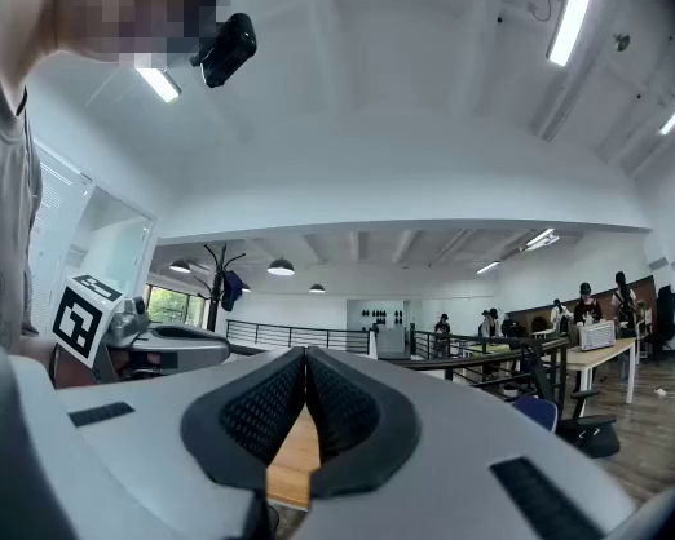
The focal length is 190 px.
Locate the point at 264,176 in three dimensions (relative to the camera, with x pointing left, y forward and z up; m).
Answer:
(0.855, 2.067, 1.123)

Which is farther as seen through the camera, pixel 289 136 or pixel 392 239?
pixel 392 239

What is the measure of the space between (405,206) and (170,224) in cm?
303.6

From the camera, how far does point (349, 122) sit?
209.4cm

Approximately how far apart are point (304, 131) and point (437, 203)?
1849 mm

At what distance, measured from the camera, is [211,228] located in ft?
6.499

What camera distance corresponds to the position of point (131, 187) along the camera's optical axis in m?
1.555

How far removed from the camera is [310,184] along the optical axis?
6.352ft

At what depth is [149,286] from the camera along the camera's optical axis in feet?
15.130

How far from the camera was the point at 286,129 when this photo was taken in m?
2.199

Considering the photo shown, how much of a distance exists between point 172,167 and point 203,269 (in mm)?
3572

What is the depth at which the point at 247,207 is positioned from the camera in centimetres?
198.2

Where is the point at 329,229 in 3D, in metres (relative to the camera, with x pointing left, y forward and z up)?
(0.078, 1.876, 0.397)

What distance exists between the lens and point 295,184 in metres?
1.968

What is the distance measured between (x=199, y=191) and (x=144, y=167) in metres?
0.918

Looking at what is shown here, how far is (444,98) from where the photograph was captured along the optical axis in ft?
5.825

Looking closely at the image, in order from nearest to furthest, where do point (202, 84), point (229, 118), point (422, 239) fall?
point (202, 84) → point (229, 118) → point (422, 239)

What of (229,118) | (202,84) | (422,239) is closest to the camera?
(202,84)

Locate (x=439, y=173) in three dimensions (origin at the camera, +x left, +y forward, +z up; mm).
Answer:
(-1054, 1774, 948)

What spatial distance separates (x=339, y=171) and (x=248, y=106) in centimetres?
153.7

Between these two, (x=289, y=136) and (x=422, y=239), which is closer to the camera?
(x=289, y=136)

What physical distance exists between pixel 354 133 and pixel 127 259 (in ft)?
11.023
